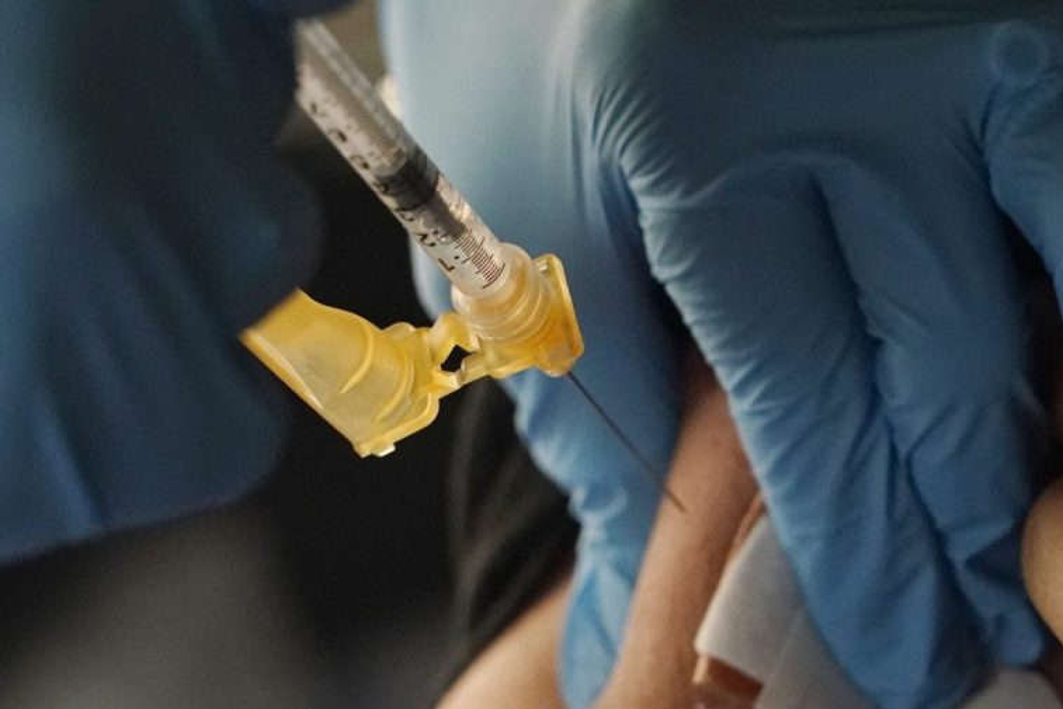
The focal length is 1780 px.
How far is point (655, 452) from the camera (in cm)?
34.6
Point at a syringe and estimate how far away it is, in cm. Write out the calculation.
Position in the image: (465, 256)
Edges: (301, 24), (680, 508)
Apparent size = √((680 - 301)² + (508 - 24)²) = 615 px
Real size ≈ 8.3 cm
Depth = focal length · real size / apparent size = 1780 · 8.3 / 615 = 24.0 cm
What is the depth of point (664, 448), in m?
0.348
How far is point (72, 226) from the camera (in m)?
0.198
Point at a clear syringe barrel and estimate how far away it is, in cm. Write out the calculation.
Position in the image: (396, 166)
Edges: (295, 34), (497, 289)
Apparent size = √((497 - 295)² + (289 - 34)²) = 325 px
Real size ≈ 4.3 cm
Depth = focal length · real size / apparent size = 1780 · 4.3 / 325 = 23.6 cm
